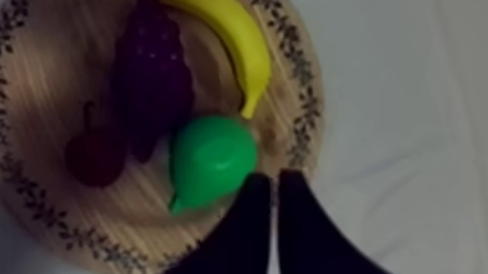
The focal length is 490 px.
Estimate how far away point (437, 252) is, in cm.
50.5
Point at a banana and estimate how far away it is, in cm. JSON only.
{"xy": [240, 34], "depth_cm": 39.5}
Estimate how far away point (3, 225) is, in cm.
32.4
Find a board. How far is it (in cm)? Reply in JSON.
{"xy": [35, 50], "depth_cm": 35.0}
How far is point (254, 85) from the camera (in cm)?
40.9
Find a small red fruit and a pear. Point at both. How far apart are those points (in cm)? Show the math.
Small red fruit: pixel (96, 157), depth ≈ 32.9 cm
Pear: pixel (209, 162), depth ≈ 35.6 cm
Offset in the image plane ≈ 8.0 cm
Depth offset = 35.6 - 32.9 = 2.7 cm
Distance = sqrt(offset in the image plane^2 + depth offset^2) = sqrt(8.0^2 + 2.7^2) = 8.4 cm
